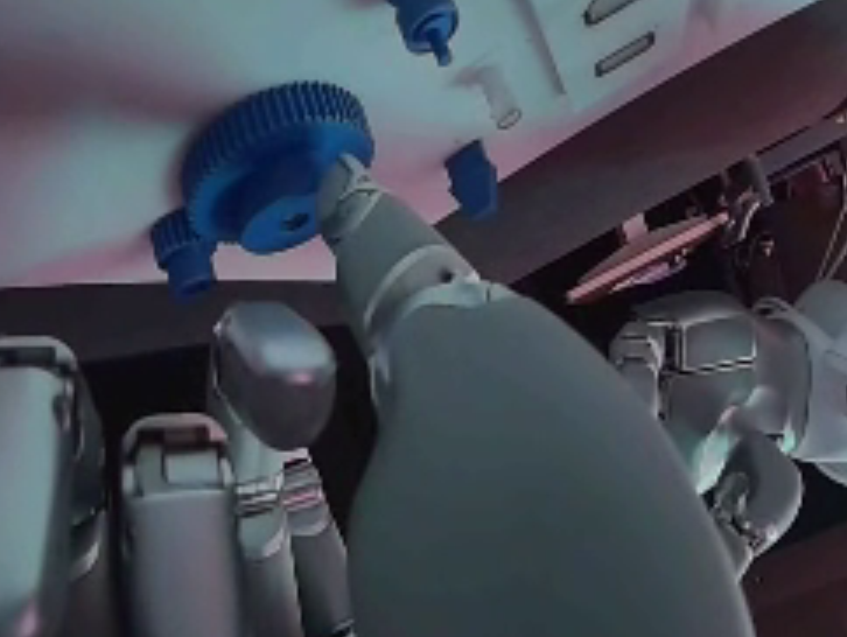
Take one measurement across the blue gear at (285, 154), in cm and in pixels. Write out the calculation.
Real size ≈ 5.8 cm
Endpoints: (201, 239), (349, 91)
Size in pixels = sqrt((349 - 201)^2 + (239 - 91)^2) = 209 px
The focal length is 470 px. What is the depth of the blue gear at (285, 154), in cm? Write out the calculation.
Depth = focal length * real size / size in pixels = 470 * 5.8 / 209 = 13.0 cm
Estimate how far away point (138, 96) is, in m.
0.095
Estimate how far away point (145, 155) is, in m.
0.116
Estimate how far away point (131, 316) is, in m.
0.237
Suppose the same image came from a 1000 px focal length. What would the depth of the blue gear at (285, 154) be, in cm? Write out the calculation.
Depth = focal length * real size / size in pixels = 1000 * 5.8 / 209 = 27.8 cm
